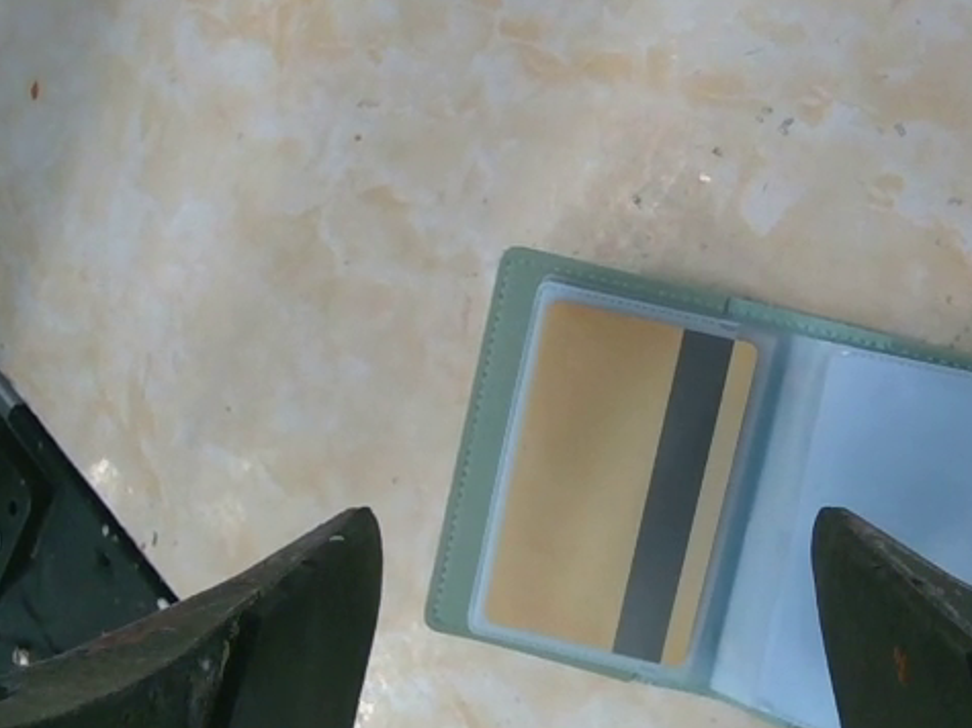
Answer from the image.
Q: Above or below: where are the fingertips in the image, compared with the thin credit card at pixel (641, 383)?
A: below
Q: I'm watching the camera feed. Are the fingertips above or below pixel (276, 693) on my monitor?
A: above
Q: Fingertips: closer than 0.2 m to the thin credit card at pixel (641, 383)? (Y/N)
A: Y
